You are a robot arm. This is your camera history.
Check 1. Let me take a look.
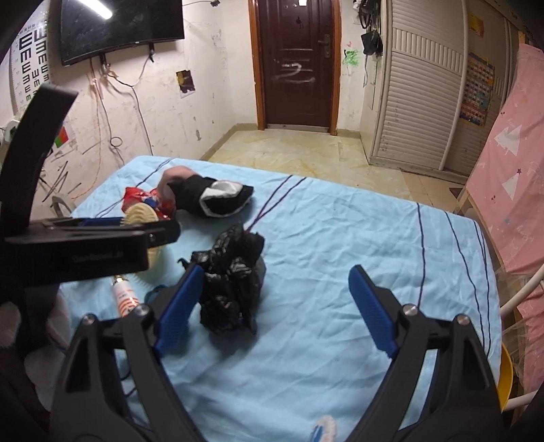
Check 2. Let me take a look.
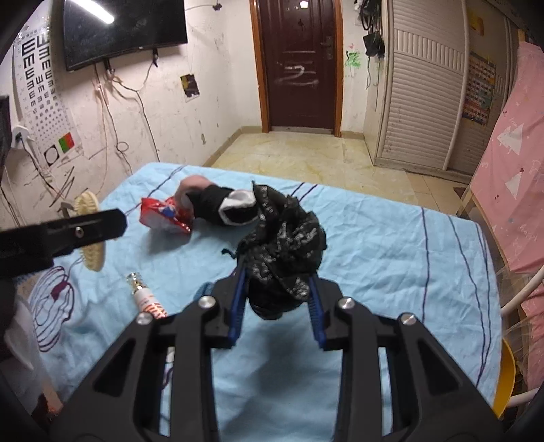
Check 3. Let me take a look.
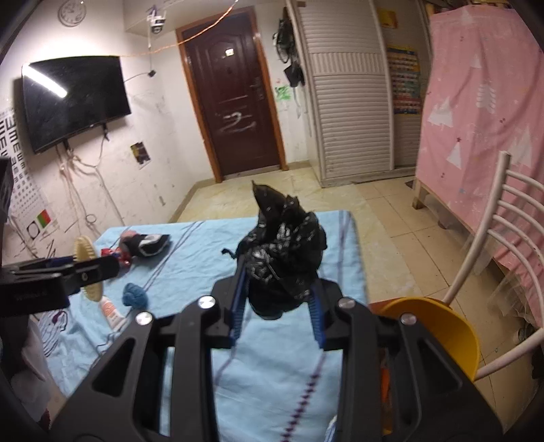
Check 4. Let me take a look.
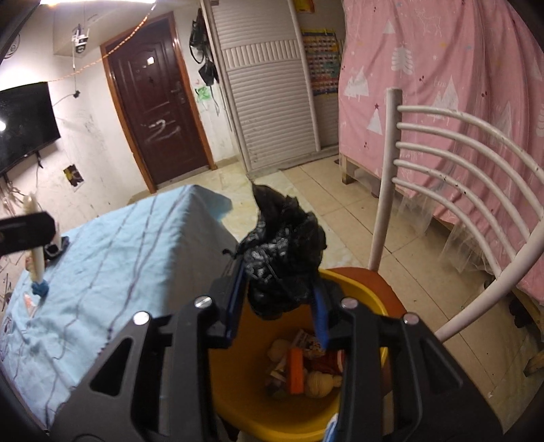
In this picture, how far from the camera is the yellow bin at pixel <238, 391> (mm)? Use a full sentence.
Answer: The yellow bin at pixel <238, 391> has a depth from the camera of 254 millimeters.
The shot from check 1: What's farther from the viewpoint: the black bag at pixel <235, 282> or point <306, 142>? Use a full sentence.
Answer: Of the two, the black bag at pixel <235, 282> and point <306, 142>, the farther is point <306, 142>.
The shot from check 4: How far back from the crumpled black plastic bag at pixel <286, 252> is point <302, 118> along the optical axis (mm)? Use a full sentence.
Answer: Taking the crumpled black plastic bag at pixel <286, 252> as the reference, point <302, 118> is farther away by 1699 millimeters.
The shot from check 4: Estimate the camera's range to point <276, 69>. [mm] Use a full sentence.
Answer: The estimated depth of point <276, 69> from the camera is 1477 millimeters.
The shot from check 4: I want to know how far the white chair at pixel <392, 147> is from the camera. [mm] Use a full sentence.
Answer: From where the picture was taken, the white chair at pixel <392, 147> is about 336 millimeters away.
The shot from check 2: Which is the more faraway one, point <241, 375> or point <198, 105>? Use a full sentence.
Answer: Between point <198, 105> and point <241, 375>, the one that lies farther from the camera is point <198, 105>.
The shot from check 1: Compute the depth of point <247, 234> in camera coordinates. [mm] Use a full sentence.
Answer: From where the picture was taken, point <247, 234> is about 129 millimeters away.
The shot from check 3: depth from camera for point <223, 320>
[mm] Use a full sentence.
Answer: The distance from the camera to point <223, 320> is 71 millimeters.
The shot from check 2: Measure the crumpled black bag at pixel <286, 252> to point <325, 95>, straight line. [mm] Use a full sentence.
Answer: The 3D distance between the crumpled black bag at pixel <286, 252> and point <325, 95> comes to 2312 millimeters.
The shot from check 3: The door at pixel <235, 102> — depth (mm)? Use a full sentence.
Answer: The range from the camera to the door at pixel <235, 102> is 2090 millimeters.
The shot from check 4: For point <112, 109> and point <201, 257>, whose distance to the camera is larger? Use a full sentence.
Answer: Measured from the camera, the farther of point <112, 109> and point <201, 257> is point <112, 109>.
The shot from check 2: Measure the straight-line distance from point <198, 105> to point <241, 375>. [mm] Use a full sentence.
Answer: The actual distance between point <198, 105> and point <241, 375> is close to 1838 millimeters.
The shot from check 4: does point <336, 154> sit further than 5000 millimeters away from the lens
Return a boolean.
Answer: False
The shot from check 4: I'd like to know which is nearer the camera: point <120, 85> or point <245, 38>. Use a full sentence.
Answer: Looking at point <120, 85> and point <245, 38>, the camera sits closer to point <245, 38>.
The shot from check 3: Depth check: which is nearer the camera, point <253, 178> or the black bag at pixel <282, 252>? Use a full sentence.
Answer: Between point <253, 178> and the black bag at pixel <282, 252>, the one more in the foreground is the black bag at pixel <282, 252>.
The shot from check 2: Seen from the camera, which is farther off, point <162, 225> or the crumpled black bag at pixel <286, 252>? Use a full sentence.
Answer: Checking point <162, 225> against the crumpled black bag at pixel <286, 252>, the farther from the camera turns out to be point <162, 225>.
